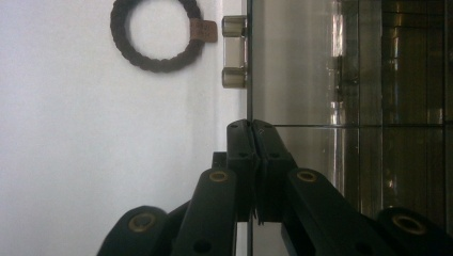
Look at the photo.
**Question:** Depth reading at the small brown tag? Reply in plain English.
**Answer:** The small brown tag sits about 151 mm away.

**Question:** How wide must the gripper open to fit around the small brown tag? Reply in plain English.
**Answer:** I'd estimate 17 mm.

